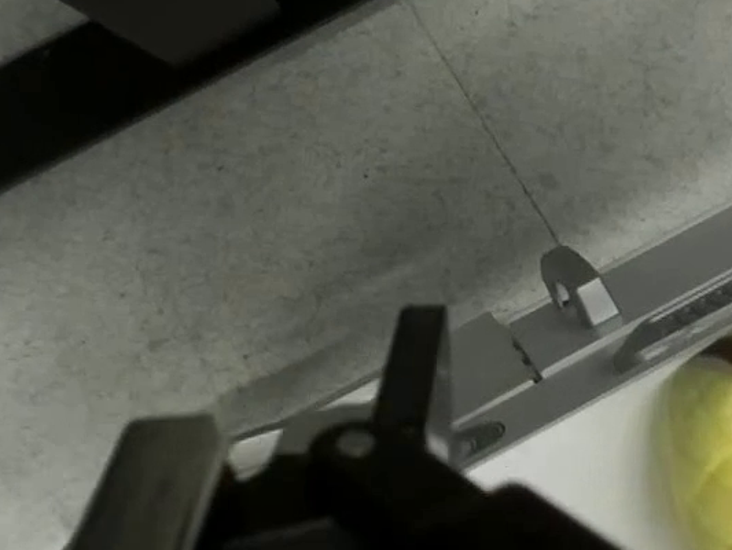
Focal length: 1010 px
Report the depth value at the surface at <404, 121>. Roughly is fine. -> Approximately 727 mm
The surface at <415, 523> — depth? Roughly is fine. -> Approximately 96 mm
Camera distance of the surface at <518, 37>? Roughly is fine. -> Approximately 716 mm
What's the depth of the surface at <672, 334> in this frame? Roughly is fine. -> Approximately 289 mm
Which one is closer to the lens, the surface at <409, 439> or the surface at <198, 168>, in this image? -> The surface at <409, 439>
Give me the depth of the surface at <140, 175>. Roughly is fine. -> Approximately 745 mm
